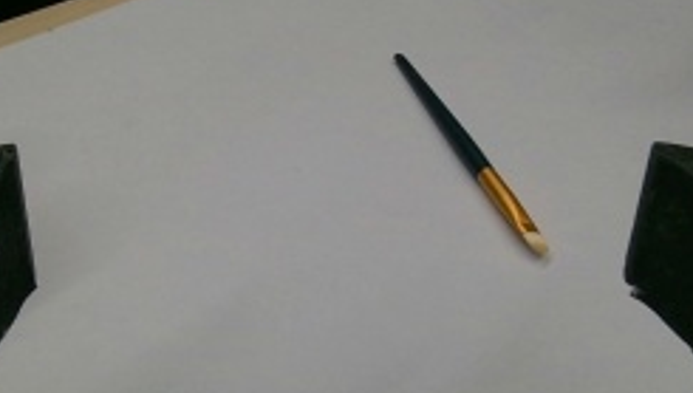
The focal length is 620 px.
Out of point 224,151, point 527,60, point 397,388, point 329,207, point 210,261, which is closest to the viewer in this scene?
point 397,388

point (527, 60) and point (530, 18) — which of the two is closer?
point (527, 60)

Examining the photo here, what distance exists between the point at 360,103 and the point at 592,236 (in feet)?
0.400

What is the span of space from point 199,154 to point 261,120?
3.7 cm

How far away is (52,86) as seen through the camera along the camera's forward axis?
0.316m

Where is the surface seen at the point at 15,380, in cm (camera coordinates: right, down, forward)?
(-9.7, 5.4, 17.4)

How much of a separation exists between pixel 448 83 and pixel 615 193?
10.1 centimetres

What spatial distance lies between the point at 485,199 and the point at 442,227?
2.4 cm

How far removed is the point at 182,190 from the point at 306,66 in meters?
0.116

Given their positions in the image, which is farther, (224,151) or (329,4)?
(329,4)

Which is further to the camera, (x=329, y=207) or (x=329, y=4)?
(x=329, y=4)

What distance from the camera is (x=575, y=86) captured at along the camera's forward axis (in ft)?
0.998

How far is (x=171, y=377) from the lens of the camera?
0.579 ft

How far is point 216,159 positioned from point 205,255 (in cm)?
5.9

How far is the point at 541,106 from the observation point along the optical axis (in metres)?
0.291

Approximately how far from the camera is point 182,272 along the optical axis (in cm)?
20.9

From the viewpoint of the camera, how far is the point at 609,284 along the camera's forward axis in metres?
0.205

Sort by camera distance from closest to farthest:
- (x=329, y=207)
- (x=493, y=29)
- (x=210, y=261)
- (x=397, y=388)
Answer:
1. (x=397, y=388)
2. (x=210, y=261)
3. (x=329, y=207)
4. (x=493, y=29)

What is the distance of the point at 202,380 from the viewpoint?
176mm

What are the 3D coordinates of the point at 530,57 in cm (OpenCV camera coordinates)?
(9.5, -7.3, 32.8)

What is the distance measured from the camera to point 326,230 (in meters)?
0.226

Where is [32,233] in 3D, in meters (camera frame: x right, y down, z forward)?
(-0.120, 0.014, 0.225)

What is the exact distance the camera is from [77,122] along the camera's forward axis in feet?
0.940
